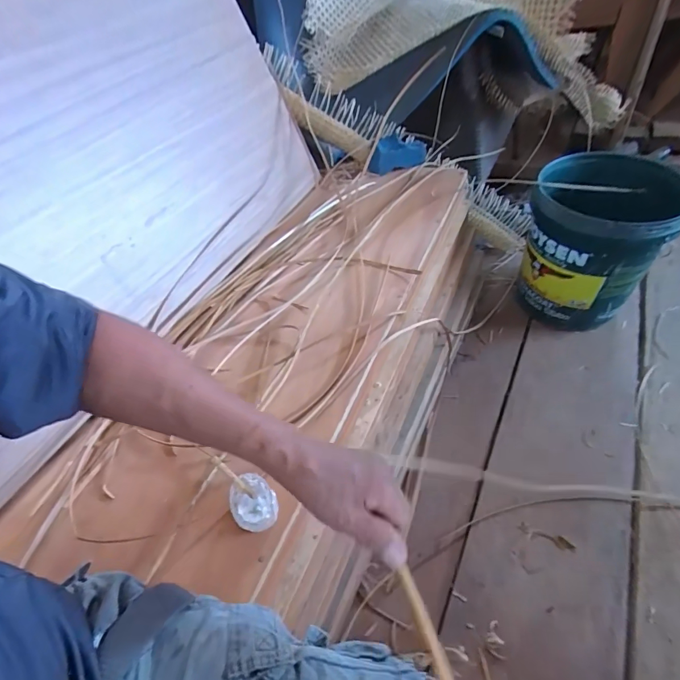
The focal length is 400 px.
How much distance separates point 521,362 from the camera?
98.5 cm

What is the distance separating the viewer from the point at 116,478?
20.87 inches

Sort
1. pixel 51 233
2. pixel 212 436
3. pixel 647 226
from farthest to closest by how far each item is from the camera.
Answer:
pixel 647 226 > pixel 51 233 > pixel 212 436

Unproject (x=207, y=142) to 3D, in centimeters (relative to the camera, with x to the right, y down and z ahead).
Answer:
(-24.1, -36.0, 75.9)

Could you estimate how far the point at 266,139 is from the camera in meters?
0.868

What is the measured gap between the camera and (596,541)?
0.689m

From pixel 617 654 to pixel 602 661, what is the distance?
0.028 m

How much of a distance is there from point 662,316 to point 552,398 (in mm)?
422

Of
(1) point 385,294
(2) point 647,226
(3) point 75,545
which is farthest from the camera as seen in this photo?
(2) point 647,226

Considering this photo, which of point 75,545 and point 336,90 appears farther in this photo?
point 336,90

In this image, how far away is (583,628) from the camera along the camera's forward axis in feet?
1.955

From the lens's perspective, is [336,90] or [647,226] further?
[336,90]

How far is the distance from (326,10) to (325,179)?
0.435 m

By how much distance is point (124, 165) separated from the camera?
0.632 meters

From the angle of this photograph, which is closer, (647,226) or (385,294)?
(385,294)

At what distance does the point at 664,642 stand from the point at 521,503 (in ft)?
0.896

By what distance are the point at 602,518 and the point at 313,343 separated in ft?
2.055

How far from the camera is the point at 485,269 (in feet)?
4.309

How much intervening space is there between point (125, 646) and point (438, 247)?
78.4cm

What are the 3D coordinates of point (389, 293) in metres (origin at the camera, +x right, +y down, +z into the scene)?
(0.087, -0.080, 0.705)

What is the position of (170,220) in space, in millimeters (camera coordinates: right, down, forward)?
(-287, -201, 701)

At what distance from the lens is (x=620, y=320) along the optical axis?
3.396ft

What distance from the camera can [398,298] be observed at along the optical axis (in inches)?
27.35
